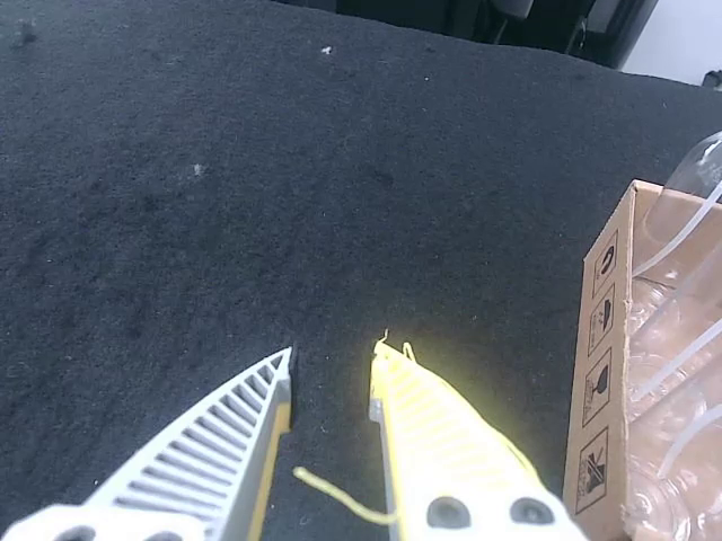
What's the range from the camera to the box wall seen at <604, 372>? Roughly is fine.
18 cm

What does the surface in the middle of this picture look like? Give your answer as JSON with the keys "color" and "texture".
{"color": "black", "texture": "fuzzy, fabric-like"}

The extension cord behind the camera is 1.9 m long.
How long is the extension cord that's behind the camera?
The extension cord is 1.9 m long.

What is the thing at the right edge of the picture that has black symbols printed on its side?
An open cardboard box

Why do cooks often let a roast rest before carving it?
Resting helps the meat hold on to its juices when it is sliced.

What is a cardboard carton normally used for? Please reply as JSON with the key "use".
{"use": "packing, storing or shipping items"}

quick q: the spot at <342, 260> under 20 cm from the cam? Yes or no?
no

